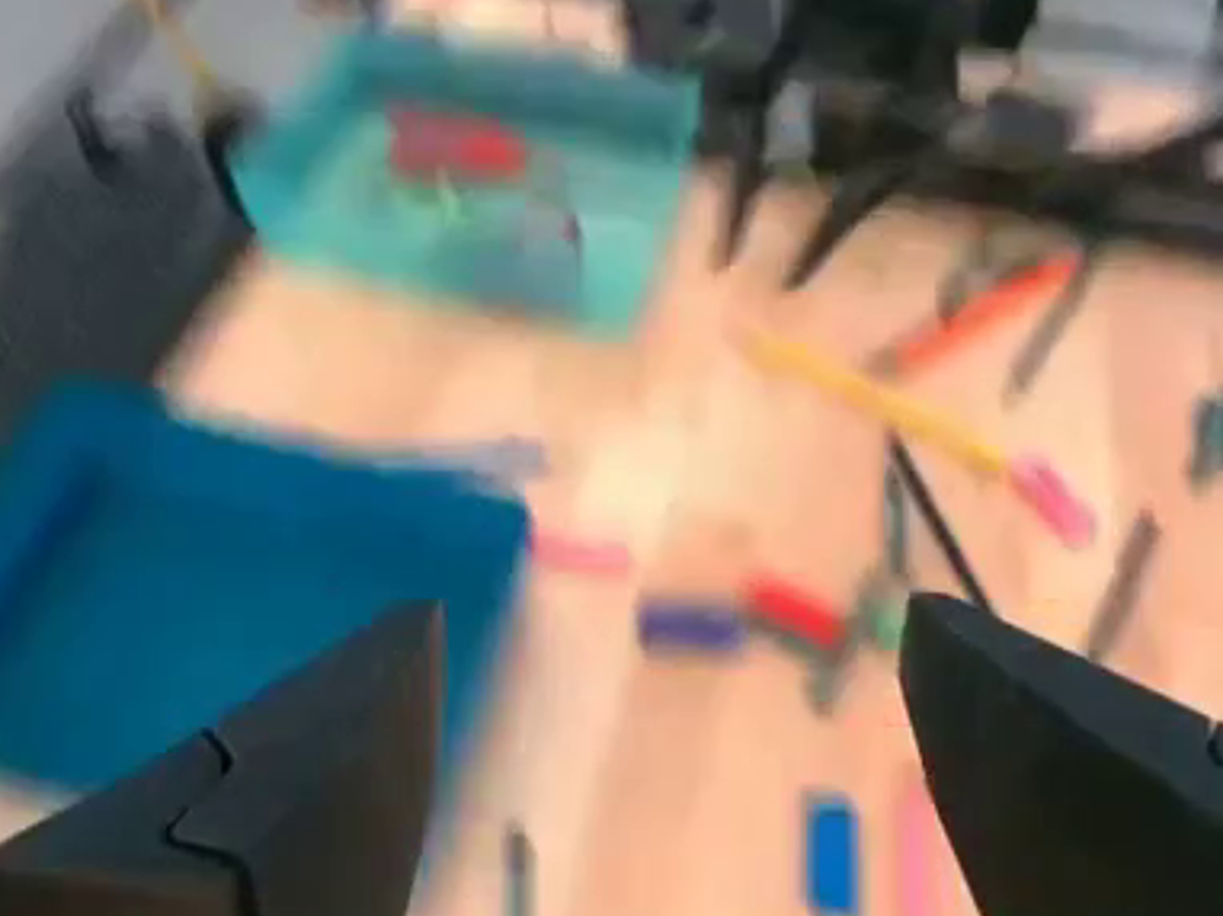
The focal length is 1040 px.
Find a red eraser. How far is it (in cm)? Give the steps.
Pixel: (785, 606)
Edge pixels: (745, 587), (843, 636)
Span in pixels = √((843 - 745)² + (636 - 587)²) = 110 px
Real span ≈ 5.3 cm
Depth = focal length × real span / span in pixels = 1040 × 5.3 / 110 = 50.1 cm
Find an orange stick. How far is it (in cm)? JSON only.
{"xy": [1000, 299], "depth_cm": 65.6}
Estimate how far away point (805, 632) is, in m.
0.51
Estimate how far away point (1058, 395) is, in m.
0.61
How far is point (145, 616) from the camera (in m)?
0.51
